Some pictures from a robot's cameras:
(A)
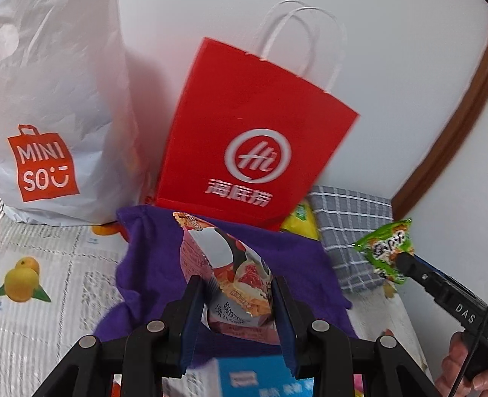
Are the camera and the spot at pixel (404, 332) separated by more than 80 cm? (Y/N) N
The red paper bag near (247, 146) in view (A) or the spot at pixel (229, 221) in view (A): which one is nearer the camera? the red paper bag near (247, 146) in view (A)
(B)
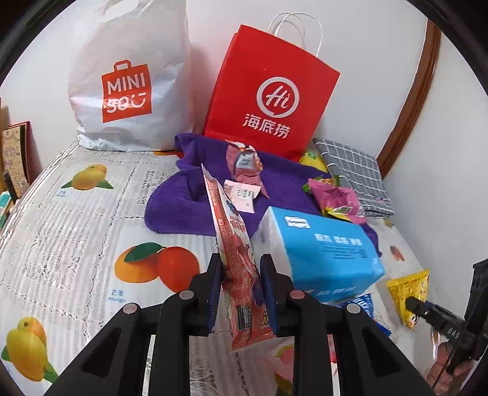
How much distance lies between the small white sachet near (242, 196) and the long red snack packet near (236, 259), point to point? 14.7 cm
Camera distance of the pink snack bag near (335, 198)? 29.1 cm
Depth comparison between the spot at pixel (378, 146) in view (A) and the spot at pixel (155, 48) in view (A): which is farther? the spot at pixel (378, 146) in view (A)
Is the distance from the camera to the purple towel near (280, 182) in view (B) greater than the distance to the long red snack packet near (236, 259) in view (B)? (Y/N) Y
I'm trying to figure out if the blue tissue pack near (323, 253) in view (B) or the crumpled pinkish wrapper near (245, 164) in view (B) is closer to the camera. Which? the blue tissue pack
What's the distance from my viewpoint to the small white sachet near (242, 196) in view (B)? 24.3 cm
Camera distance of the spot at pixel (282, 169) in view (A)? 31.9 cm
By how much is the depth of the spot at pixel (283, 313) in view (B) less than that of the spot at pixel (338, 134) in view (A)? 23.1 cm
